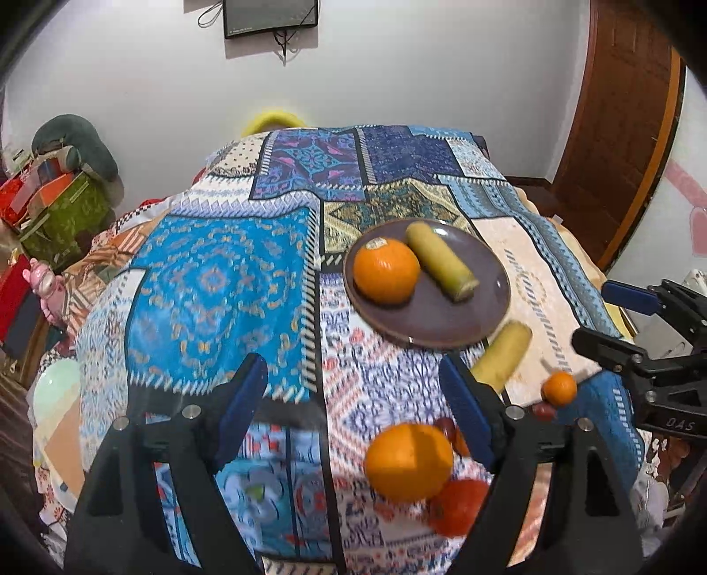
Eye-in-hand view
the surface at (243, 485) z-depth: 15.5 cm
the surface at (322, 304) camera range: 27.9 cm
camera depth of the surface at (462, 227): 39.7 cm
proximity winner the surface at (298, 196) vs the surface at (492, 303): the surface at (492, 303)
